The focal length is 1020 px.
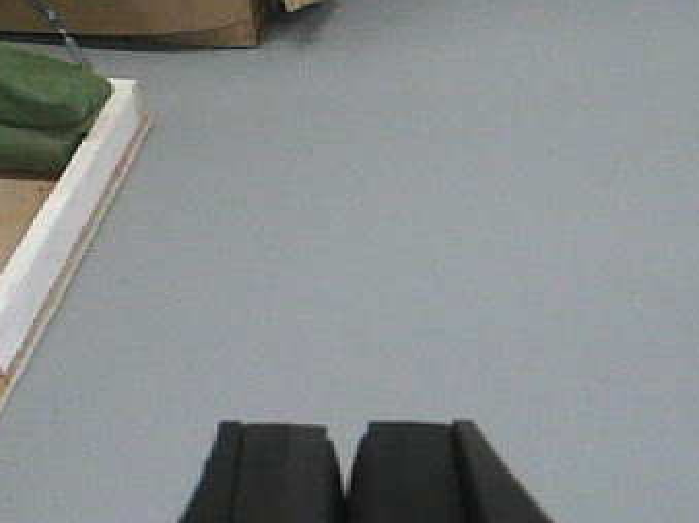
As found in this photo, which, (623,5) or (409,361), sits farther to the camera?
(623,5)

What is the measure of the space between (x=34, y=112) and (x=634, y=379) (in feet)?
3.293

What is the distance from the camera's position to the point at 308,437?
14.4 cm

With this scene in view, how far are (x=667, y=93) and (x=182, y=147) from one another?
91.2cm

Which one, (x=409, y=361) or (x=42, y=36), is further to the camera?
(x=42, y=36)

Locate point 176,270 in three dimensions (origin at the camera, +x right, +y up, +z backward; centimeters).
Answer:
(-26.2, -1.4, -154.9)

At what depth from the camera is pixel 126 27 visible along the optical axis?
2062 millimetres

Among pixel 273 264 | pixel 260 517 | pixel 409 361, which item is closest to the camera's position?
pixel 260 517

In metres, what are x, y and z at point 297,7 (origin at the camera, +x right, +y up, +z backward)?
(-0.103, 0.511, -2.036)

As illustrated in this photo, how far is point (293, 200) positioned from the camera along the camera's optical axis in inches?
66.34

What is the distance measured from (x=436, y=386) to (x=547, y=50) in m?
0.974

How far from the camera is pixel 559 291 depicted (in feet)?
4.914

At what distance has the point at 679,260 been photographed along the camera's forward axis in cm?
155.2

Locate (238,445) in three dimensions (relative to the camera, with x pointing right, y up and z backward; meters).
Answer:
(-0.015, -0.025, -0.137)

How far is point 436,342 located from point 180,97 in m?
0.816

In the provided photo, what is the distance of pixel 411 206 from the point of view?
166.4 cm

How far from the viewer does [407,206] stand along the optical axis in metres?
1.664

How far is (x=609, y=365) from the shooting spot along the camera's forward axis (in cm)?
138.2

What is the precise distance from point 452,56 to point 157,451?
111.5 cm

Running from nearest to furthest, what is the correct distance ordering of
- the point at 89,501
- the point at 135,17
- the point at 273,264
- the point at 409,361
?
the point at 89,501 → the point at 409,361 → the point at 273,264 → the point at 135,17

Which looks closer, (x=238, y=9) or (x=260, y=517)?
(x=260, y=517)

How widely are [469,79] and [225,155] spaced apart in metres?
0.520

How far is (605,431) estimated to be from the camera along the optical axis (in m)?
1.294
